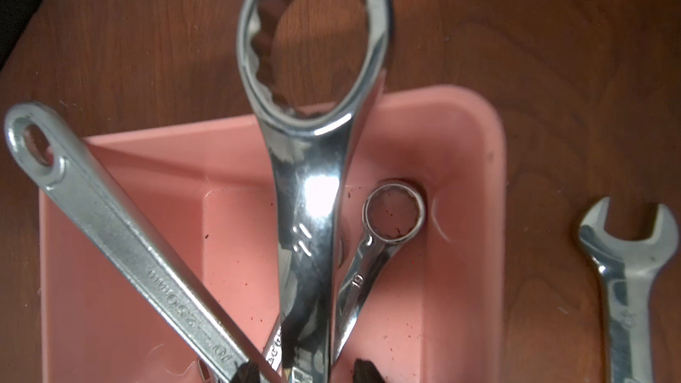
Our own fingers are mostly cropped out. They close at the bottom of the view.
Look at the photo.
how far r the fingers from the small open-end wrench seen at 630,263
(A) 3.4 inches
(B) 5.3 inches
(C) 2.2 inches
(B) 5.3 inches
